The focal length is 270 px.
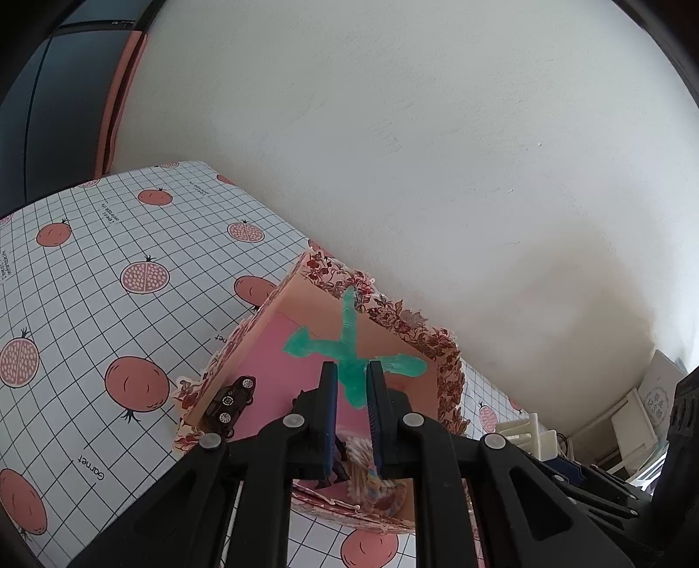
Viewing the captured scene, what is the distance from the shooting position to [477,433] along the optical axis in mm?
397

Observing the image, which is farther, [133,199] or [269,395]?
[133,199]

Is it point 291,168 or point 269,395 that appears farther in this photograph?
point 291,168

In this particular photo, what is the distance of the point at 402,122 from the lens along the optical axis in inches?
17.20

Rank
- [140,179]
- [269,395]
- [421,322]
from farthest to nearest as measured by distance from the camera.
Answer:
1. [140,179]
2. [421,322]
3. [269,395]

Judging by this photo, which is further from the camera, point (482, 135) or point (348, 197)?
point (348, 197)

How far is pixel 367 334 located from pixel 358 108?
1.479 ft

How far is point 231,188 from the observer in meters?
0.53

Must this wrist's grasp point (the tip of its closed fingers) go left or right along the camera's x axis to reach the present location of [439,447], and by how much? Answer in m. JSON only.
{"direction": "right", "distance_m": 0.025}

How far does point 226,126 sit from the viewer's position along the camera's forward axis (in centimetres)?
55.8

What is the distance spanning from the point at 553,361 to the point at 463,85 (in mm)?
656

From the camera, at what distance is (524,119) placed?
342mm

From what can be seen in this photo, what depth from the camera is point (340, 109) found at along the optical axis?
463mm

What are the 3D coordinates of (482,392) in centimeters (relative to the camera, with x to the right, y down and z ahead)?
(28.5, 19.4, 49.3)

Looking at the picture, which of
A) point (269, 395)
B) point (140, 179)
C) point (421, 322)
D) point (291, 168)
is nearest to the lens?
point (269, 395)

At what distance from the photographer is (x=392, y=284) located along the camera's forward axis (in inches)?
23.32

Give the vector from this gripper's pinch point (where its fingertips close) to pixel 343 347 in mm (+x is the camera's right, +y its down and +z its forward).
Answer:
(-2, -9, 16)

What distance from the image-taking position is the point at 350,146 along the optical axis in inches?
19.43

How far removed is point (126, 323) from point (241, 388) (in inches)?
6.25

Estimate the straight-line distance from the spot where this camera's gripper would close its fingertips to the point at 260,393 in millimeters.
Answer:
179

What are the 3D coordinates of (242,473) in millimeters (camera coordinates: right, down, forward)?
(-30, 50, 61)

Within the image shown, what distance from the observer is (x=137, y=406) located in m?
0.18

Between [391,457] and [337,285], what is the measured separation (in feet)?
0.87

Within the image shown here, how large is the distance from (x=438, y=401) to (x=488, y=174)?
417 mm

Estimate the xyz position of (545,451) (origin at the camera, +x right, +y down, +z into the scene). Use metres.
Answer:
(0.141, 0.108, 0.130)

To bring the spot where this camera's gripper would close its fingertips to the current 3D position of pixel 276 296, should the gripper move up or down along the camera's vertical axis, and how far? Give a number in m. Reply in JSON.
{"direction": "up", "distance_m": 0.038}

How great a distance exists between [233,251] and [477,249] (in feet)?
1.50
